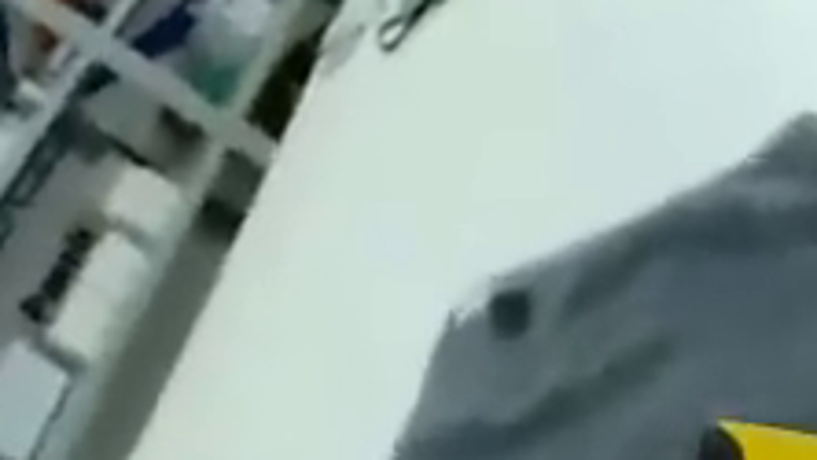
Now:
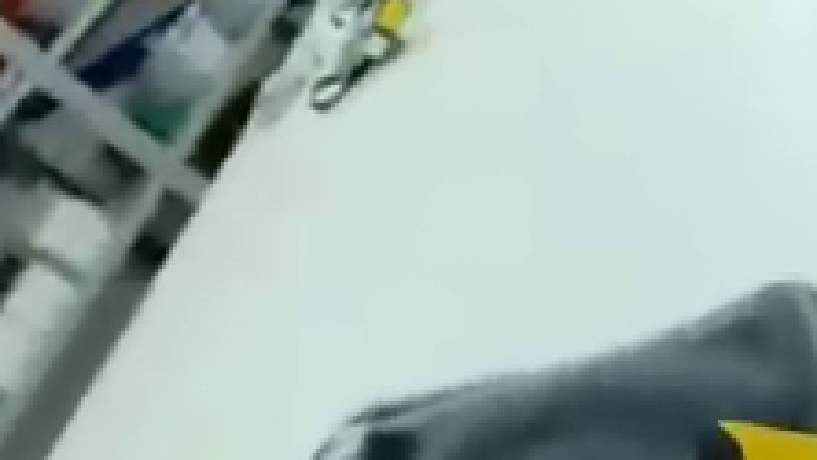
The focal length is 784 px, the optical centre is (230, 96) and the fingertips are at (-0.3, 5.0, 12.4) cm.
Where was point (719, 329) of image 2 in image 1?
[762, 158]
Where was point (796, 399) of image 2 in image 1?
out of view
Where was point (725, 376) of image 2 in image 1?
[772, 193]
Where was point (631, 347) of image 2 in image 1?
[696, 185]
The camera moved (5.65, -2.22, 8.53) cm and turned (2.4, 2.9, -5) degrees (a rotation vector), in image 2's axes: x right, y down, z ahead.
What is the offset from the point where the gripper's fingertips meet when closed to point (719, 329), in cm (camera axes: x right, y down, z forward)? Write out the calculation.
In image 1: (762, 158)
Lens distortion: too large to triangulate
Depth ≈ 24.6 cm
Right of the camera ≈ 18.6 cm
Down from the camera ≈ 8.9 cm
From the fingertips = (right, down, depth) - fingertips = (18.6, 8.9, 24.6) - (-0.3, 5.0, 12.4) = (18.9, 3.9, 12.2) cm
Between the fingers? no
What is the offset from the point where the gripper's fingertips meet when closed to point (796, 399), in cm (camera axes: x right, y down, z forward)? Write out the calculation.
In image 1: out of view, so can't triangulate
Depth ≈ 19.5 cm
Right of the camera ≈ 18.8 cm
Down from the camera ≈ 10.1 cm
From the fingertips = (right, down, depth) - fingertips = (18.8, 10.1, 19.5) - (-0.3, 5.0, 12.4) = (19.1, 5.1, 7.1) cm
Between the fingers? no
